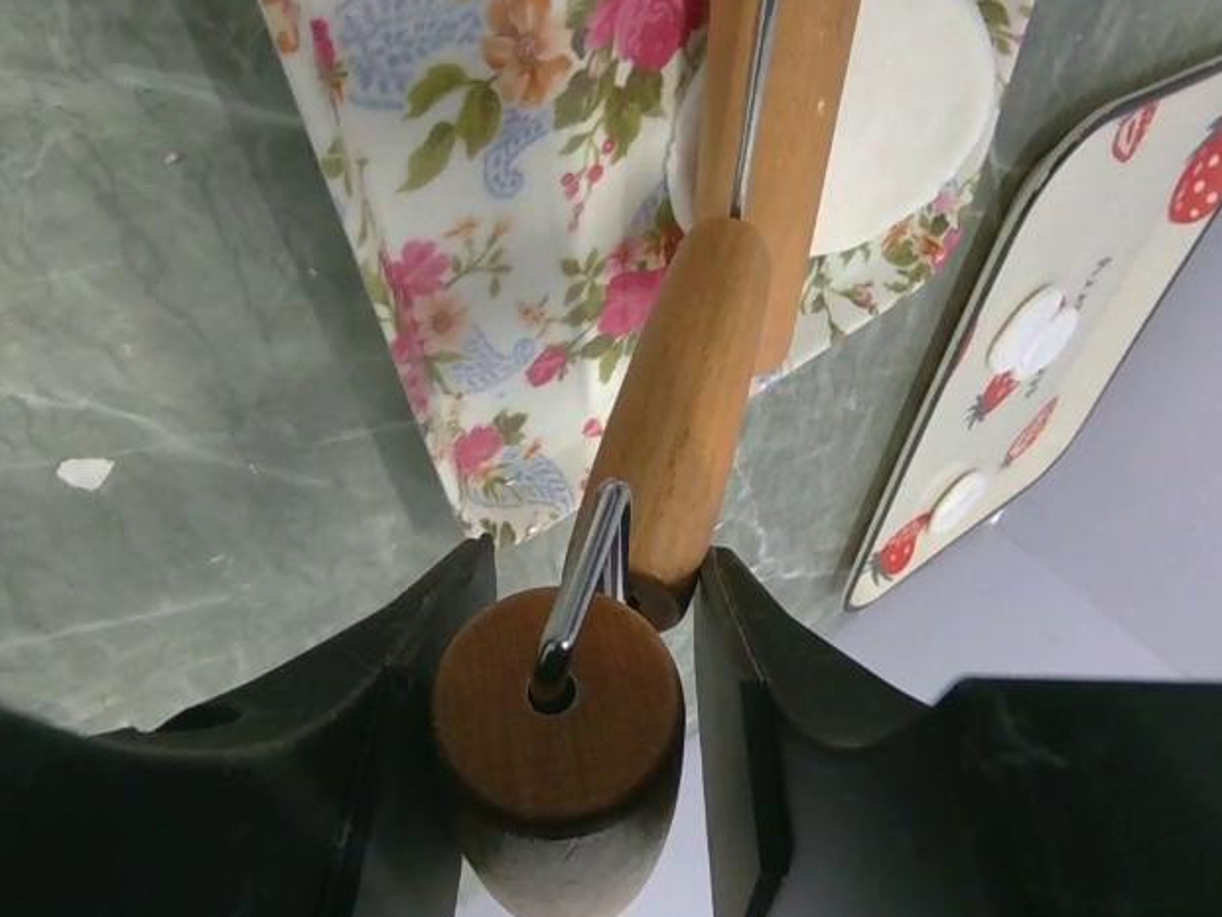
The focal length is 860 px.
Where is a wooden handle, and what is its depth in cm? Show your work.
Location: (678, 409)
Edge pixels: (619, 398), (737, 438)
Size in the image = √((737 - 619)² + (438 - 398)²) = 125 px
Actual size ≈ 2.3 cm
Distance = focal length · actual size / size in the image = 860 · 2.3 / 125 = 15.8 cm
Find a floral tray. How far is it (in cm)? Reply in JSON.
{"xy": [487, 93], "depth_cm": 17.4}
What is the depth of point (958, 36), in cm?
21.1
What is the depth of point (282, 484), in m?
0.21
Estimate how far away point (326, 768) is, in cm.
6.5
